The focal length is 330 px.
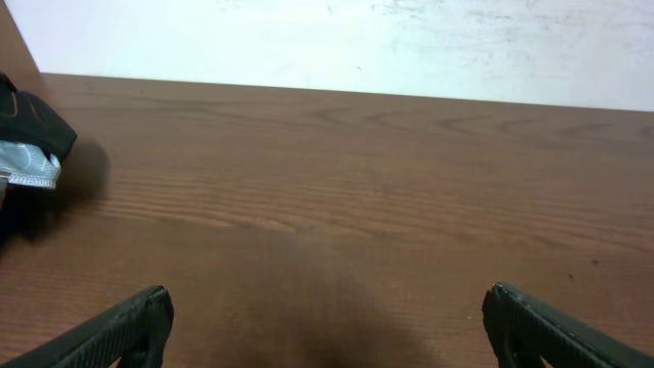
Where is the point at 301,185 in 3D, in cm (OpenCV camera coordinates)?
(-3.3, 0.1, 38.6)

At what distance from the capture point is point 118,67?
0.593 m

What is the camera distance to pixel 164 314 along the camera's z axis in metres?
0.090

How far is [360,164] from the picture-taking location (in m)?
0.425

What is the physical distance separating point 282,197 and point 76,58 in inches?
20.33

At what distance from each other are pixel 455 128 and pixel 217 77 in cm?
41.9

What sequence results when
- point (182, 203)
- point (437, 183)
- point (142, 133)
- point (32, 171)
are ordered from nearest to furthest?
1. point (32, 171)
2. point (182, 203)
3. point (437, 183)
4. point (142, 133)

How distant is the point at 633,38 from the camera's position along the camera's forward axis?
525 mm

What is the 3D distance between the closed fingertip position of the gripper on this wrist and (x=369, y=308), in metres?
0.186

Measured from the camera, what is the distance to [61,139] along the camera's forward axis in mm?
314

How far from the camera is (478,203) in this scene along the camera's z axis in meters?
0.373

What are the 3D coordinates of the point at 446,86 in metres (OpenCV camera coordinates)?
(0.206, -0.174, 0.587)

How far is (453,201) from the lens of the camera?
37.5 centimetres

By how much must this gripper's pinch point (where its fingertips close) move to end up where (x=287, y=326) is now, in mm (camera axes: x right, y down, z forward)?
(-31, 74, 155)

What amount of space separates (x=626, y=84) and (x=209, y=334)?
29.22 inches

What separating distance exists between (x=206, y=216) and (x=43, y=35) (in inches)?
20.35

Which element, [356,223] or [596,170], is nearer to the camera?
[356,223]

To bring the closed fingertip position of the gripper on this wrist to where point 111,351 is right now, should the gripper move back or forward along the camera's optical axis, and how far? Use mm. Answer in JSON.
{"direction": "back", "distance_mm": 27}

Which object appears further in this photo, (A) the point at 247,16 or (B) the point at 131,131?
(A) the point at 247,16

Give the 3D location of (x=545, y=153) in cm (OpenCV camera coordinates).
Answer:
(30.4, -4.3, 46.5)

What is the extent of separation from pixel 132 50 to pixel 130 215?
0.383m

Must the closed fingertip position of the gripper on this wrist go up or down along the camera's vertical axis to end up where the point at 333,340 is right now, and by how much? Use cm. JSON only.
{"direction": "down", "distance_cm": 8.1}

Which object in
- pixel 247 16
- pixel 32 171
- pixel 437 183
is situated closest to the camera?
pixel 32 171

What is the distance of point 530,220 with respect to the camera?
35.6 cm

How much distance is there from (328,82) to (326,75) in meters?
0.013

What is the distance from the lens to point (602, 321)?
0.265 m

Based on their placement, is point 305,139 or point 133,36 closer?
point 305,139
